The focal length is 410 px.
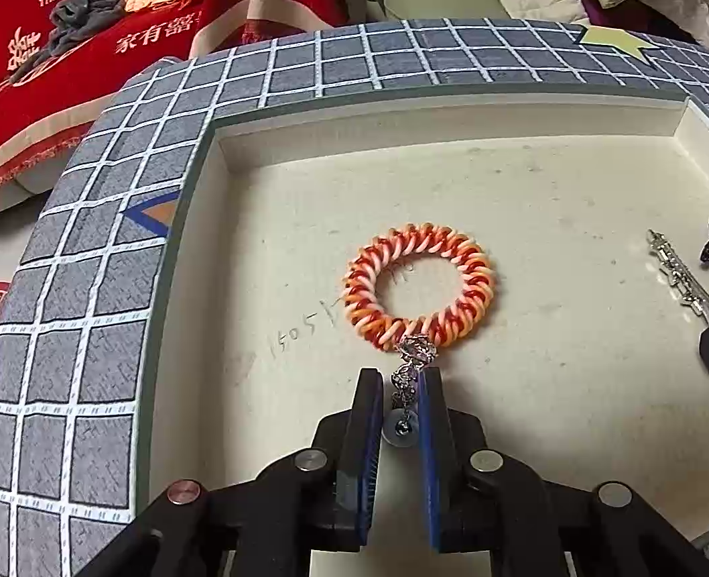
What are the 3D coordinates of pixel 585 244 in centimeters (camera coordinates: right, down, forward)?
(10.0, -1.9, 15.9)

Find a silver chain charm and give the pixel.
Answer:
(403, 423)

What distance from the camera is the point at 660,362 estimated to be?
12.3 centimetres

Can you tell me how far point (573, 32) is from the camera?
0.997 feet

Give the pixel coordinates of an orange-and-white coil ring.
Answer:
[417, 285]

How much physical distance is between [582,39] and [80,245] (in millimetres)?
436

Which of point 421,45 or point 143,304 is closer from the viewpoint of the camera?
point 143,304

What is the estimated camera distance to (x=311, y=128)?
0.643 feet

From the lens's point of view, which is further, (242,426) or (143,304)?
(143,304)

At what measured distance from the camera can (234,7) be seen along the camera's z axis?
2.126ft

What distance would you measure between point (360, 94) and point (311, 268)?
9.1 centimetres

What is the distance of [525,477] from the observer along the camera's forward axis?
2.62 inches

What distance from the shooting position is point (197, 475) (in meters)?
0.118

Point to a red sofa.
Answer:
[63,17]

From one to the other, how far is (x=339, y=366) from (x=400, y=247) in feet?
0.165

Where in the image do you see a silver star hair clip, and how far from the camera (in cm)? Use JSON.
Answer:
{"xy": [679, 279], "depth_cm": 13.8}

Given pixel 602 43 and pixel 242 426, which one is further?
pixel 602 43

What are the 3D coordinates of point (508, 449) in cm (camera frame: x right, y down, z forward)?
(4.7, 5.1, 11.7)

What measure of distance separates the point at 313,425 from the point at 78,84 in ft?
3.459

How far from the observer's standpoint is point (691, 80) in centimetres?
25.7

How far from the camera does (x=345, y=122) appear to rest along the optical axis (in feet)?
0.640

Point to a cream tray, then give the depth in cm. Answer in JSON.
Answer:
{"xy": [463, 117], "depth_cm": 19.6}
